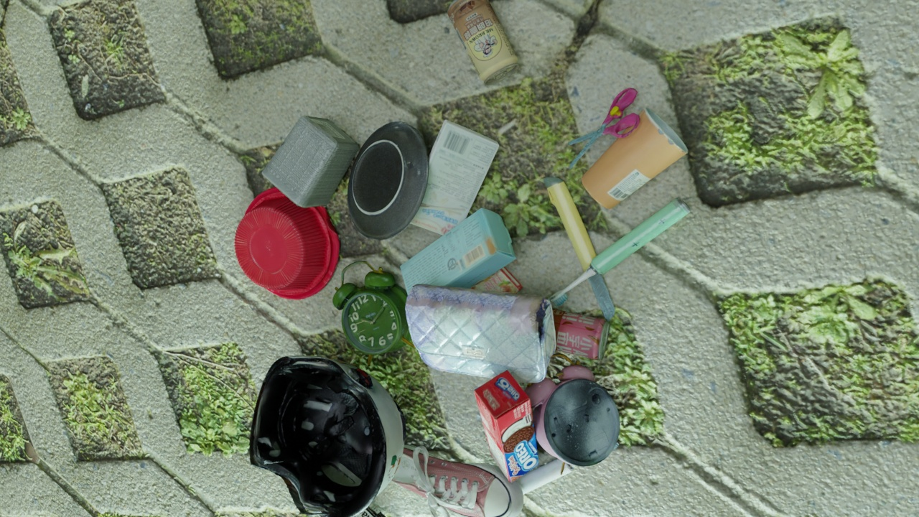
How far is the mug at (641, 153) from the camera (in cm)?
85.5
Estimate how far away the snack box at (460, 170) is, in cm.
95.1
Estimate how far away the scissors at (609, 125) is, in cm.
85.3
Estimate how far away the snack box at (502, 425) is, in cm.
92.1
